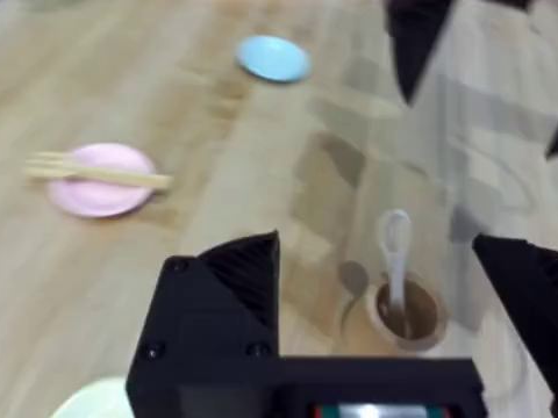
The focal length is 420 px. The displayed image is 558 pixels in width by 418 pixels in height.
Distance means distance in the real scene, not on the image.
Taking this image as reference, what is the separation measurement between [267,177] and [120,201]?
5.30 inches

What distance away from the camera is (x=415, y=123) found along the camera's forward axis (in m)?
0.489

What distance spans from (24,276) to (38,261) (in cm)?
1.4

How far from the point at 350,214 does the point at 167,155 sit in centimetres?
18.1

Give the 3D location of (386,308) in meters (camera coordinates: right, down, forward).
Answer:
(0.077, 0.071, 0.301)

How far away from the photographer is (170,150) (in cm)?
40.6

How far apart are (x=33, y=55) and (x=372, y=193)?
1.260ft

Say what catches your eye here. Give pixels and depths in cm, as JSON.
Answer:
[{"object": "light blue plate", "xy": [271, 57], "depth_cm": 51.0}]

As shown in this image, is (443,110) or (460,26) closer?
(443,110)

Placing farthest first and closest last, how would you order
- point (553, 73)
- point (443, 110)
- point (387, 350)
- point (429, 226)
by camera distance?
point (553, 73), point (443, 110), point (429, 226), point (387, 350)

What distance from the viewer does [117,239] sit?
34.3 cm

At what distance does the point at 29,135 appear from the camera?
0.389m

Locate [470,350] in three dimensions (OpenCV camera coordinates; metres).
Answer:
(0.153, 0.113, 0.337)

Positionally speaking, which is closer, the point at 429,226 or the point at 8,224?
the point at 8,224

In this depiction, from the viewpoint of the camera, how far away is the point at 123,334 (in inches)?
11.83

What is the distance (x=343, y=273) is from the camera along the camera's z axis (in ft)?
1.175

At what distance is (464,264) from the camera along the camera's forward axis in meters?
0.384

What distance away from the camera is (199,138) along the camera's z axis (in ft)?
1.379
